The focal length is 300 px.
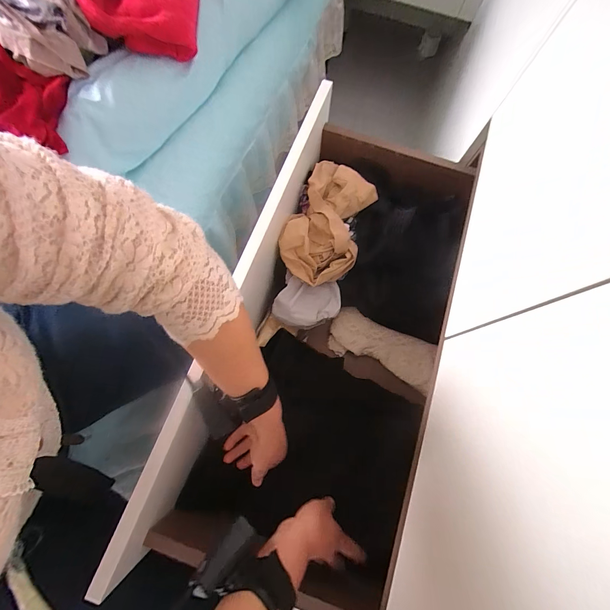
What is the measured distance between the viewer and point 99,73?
50.6cm

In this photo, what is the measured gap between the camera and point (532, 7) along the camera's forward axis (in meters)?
1.04

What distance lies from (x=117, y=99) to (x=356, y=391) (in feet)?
2.20

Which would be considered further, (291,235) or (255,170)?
(255,170)

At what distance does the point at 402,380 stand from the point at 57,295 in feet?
1.92

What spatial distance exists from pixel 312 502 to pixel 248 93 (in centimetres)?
81.7

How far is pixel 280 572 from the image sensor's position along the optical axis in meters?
0.30

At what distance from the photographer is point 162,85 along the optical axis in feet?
1.80

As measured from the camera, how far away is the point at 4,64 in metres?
0.47

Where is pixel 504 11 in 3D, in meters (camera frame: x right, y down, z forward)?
(0.704, -1.033, 1.062)

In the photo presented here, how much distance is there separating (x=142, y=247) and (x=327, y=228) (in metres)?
0.38

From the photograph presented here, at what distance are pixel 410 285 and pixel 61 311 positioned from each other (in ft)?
1.91

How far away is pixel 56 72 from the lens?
18.84 inches

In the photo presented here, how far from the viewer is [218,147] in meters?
0.64

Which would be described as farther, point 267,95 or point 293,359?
point 267,95

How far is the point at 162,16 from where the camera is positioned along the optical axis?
0.49m

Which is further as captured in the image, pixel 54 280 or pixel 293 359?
pixel 293 359

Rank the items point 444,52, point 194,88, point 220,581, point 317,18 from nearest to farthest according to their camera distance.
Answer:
point 220,581 → point 194,88 → point 317,18 → point 444,52

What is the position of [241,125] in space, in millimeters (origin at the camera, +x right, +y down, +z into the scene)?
(-143, -405, 681)

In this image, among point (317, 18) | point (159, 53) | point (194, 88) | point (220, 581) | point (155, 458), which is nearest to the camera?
point (220, 581)

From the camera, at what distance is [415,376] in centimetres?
62.8

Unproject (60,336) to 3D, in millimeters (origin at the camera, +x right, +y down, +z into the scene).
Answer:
(-351, 46, 433)

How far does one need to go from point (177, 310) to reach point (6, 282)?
0.353ft
